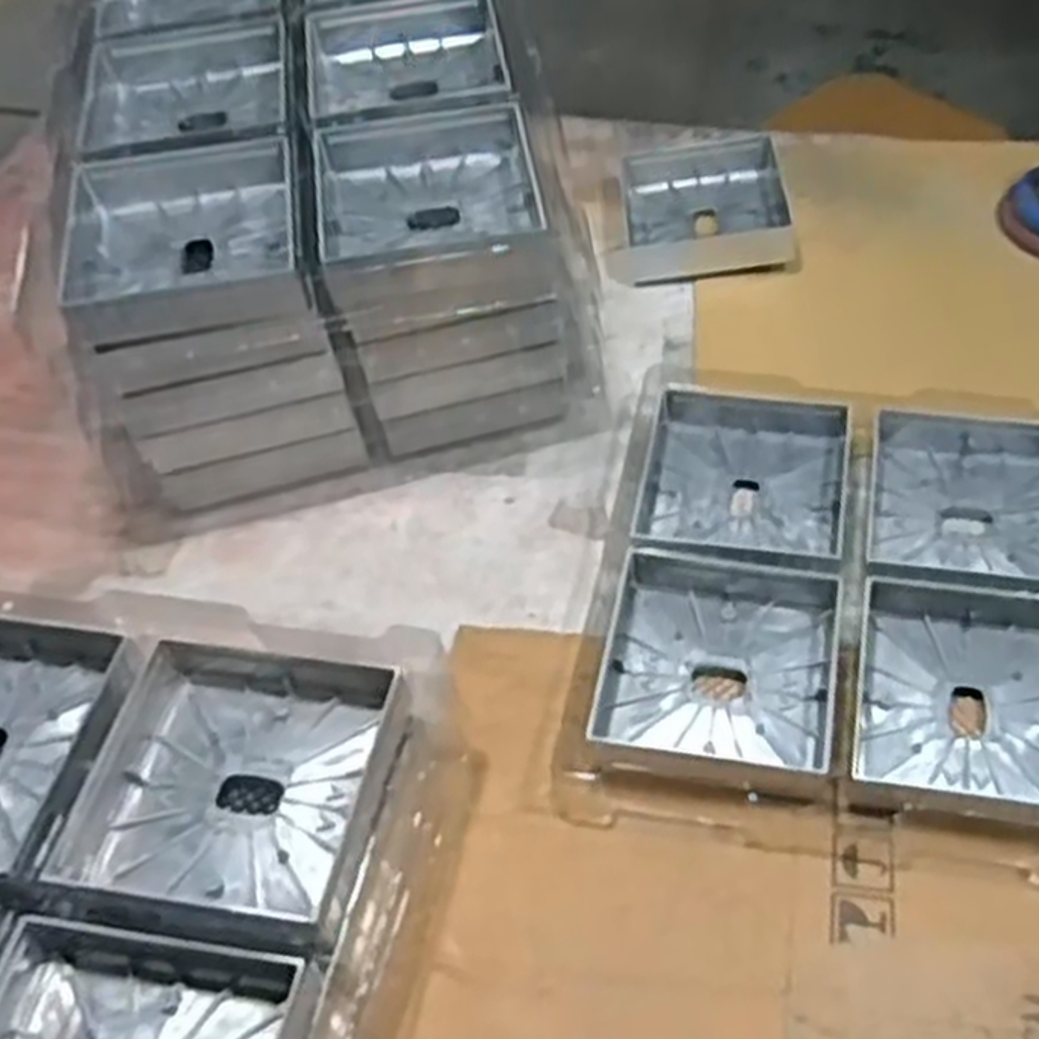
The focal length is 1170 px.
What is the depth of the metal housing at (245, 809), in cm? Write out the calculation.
Endpoints: (104, 746), (378, 811)
Actual span ≈ 13.8 cm
Span in pixels = √((378 - 104)² + (811 - 746)²) = 282 px
Distance from the camera = focal length · actual span / span in pixels = 1170 · 13.8 / 282 = 57.3 cm
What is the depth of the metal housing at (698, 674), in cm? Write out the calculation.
Endpoints: (607, 645), (831, 676)
Actual span ≈ 13.5 cm
Span in pixels = √((831 - 607)² + (676 - 645)²) = 226 px
Distance from the camera = focal length · actual span / span in pixels = 1170 · 13.5 / 226 = 69.9 cm
